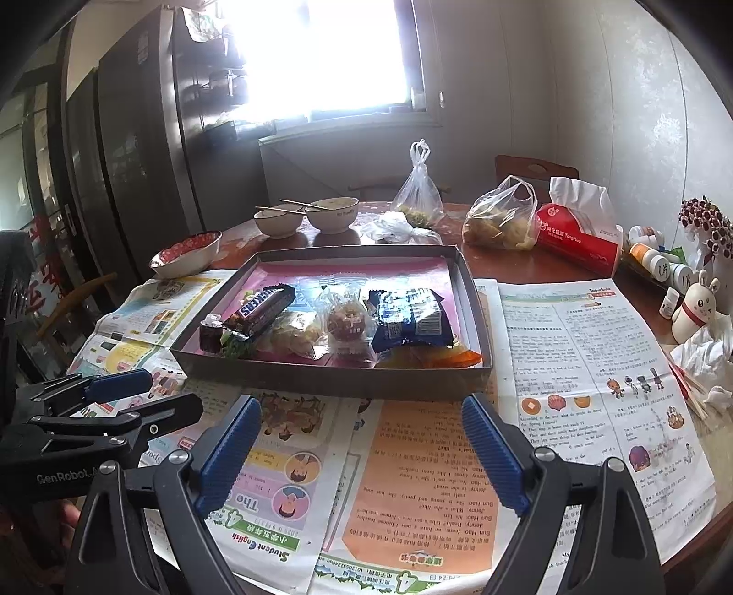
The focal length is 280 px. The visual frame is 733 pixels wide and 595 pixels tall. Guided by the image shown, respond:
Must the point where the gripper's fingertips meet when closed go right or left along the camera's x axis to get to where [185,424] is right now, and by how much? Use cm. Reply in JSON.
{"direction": "left", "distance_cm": 9.8}

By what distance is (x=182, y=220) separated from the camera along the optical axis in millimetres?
816

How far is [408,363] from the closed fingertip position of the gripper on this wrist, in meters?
0.098

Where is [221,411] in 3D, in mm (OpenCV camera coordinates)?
(-131, 84, 226)

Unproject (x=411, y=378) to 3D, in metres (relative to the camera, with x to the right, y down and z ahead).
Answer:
(0.036, 0.043, 0.205)

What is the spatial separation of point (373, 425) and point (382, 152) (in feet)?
4.350

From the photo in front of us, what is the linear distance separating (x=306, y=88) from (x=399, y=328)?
151.5 centimetres

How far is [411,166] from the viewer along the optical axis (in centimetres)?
120.3

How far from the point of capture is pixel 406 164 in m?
1.204

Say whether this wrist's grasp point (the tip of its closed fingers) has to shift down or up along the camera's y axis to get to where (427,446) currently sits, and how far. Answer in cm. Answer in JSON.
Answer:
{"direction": "down", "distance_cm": 5.7}

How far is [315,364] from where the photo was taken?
9.08 inches

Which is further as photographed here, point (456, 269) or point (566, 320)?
point (456, 269)

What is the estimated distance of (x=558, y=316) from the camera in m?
0.287

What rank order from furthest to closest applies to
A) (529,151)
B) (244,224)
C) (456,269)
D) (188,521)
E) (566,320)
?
1. (529,151)
2. (244,224)
3. (456,269)
4. (566,320)
5. (188,521)

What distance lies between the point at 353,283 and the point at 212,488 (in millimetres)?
315

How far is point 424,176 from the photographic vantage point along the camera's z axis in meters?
0.505

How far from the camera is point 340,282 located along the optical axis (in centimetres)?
36.9

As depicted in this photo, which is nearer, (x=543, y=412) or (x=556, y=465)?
(x=556, y=465)

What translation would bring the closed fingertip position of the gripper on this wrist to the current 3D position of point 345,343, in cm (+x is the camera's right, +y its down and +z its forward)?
(-1.5, -1.8, 9.2)

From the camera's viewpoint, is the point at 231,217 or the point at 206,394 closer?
the point at 206,394

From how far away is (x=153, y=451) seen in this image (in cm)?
18.5

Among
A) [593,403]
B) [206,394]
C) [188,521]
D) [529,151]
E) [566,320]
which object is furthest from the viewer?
[529,151]

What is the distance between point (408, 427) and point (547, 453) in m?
0.145

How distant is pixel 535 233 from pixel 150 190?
1208mm

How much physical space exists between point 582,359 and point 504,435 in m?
0.237

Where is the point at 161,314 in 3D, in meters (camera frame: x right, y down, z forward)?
(-0.320, -0.010, 0.364)

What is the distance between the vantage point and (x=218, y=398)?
0.238 meters
